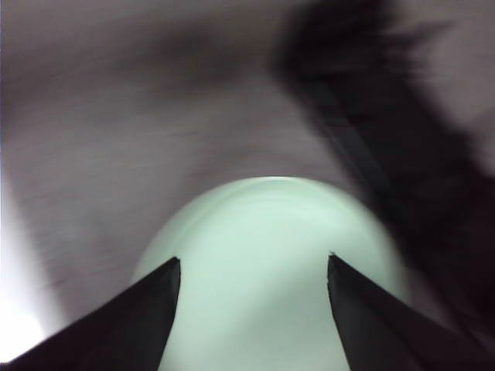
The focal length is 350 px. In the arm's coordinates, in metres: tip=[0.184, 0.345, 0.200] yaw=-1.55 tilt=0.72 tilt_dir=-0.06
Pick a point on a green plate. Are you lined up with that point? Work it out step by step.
Green plate: pixel (264, 246)
Going straight down, the gripper lands at: (238, 292)
Gap right in the image: about 0.021 m
Gap up in the image: about 0.037 m
Image right, in the arm's axes = (cos(yaw), sin(yaw)) = (cos(-1.55), sin(-1.55)) = (0.021, -1.000)
Image up, in the arm's axes = (-sin(yaw), cos(yaw)) = (1.000, 0.021)
Move = gap right * image right + gap up * image up = 0.021 * (0.021, -1.000) + 0.037 * (1.000, 0.021) = (0.037, -0.020) m
Goal = tip + move = (0.184, 0.345) + (0.037, -0.020) = (0.221, 0.325) m
Distance to move = sqrt(0.037^2 + (-0.020)^2) = 0.042 m
Lined up (within 0.02 m)? 0.042 >= 0.02, so no
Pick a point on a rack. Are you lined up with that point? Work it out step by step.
Rack: pixel (387, 138)
Going straight down, the gripper lands at: (238, 292)
Gap right in the image: about 0.136 m
Gap up in the image: about 0.138 m
Image right, in the arm's axes = (cos(yaw), sin(yaw)) = (cos(-1.55), sin(-1.55)) = (0.021, -1.000)
Image up, in the arm's axes = (-sin(yaw), cos(yaw)) = (1.000, 0.021)
Move = gap right * image right + gap up * image up = 0.136 * (0.021, -1.000) + 0.138 * (1.000, 0.021) = (0.141, -0.133) m
Goal = tip + move = (0.184, 0.345) + (0.141, -0.133) = (0.325, 0.212) m
Distance to move = sqrt(0.141^2 + (-0.133)^2) = 0.194 m
Lined up (within 0.02 m)? 0.194 >= 0.02, so no
